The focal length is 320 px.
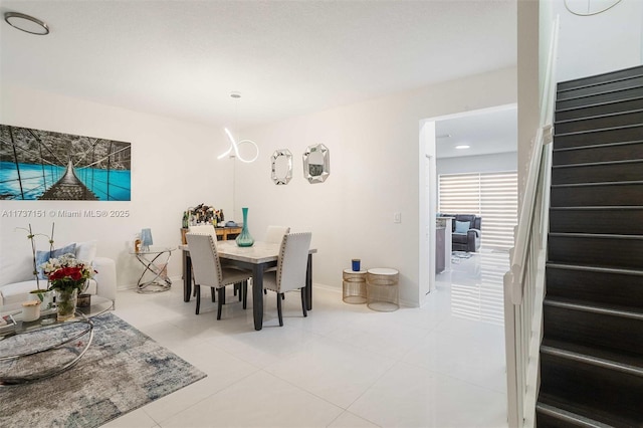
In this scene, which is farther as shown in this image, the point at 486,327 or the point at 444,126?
the point at 444,126

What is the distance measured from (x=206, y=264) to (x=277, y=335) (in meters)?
1.08

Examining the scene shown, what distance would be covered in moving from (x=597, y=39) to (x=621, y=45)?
0.28 meters

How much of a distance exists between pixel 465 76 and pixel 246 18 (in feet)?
7.99

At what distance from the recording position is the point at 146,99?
14.2 feet

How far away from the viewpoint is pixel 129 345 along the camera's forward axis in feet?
9.33

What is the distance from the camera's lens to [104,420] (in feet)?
6.14

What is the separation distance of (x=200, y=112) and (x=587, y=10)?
4913mm

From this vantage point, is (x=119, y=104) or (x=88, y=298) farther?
(x=119, y=104)

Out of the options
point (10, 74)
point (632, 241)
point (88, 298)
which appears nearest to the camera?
point (632, 241)

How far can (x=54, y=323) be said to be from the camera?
8.07 ft

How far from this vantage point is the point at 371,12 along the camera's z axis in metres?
2.43

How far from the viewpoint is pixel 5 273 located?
3.63 m

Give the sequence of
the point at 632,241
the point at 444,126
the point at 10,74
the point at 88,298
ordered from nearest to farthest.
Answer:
the point at 632,241, the point at 88,298, the point at 10,74, the point at 444,126

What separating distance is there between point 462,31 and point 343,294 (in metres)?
3.23

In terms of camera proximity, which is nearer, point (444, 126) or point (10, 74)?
point (10, 74)

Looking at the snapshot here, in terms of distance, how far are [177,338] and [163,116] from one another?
367 cm

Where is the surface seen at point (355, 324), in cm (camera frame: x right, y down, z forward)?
(36, 116, 340)

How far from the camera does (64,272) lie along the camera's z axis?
246 cm

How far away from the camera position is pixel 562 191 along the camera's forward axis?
8.04ft

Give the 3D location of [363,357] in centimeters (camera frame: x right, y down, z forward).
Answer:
(34, 118, 264)

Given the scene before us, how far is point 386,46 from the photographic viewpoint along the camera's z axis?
9.59ft

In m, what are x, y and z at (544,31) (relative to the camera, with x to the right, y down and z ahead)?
(1.70, -1.39, 2.45)
